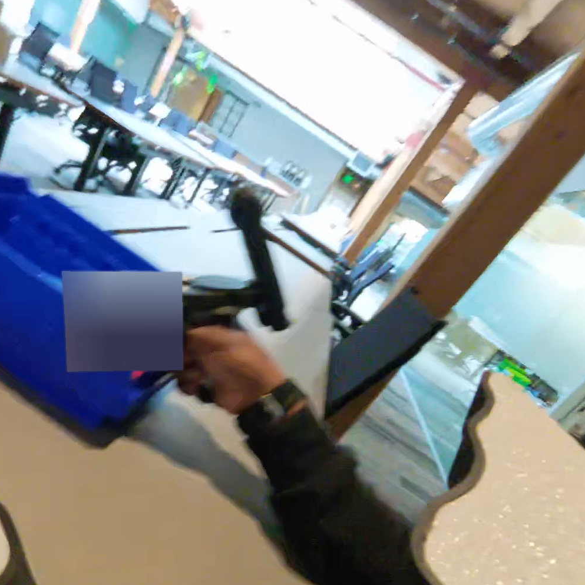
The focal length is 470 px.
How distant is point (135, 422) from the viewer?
44.1 centimetres

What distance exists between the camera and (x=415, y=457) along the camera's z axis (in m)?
3.493

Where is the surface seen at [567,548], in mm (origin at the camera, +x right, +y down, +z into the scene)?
(42, 40, 74)

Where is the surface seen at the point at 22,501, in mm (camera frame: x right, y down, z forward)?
(-185, 142, 278)

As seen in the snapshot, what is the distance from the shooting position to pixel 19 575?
0.185 feet

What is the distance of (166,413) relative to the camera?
0.489 meters

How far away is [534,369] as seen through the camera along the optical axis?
11.832 ft

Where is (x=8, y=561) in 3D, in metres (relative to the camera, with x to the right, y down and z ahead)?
(-0.041, 0.039, 0.057)

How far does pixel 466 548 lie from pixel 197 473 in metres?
0.400

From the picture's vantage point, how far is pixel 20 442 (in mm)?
325

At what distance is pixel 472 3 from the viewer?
5.888 metres

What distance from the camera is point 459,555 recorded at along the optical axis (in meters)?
0.070

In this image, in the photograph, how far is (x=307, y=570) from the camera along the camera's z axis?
396 millimetres
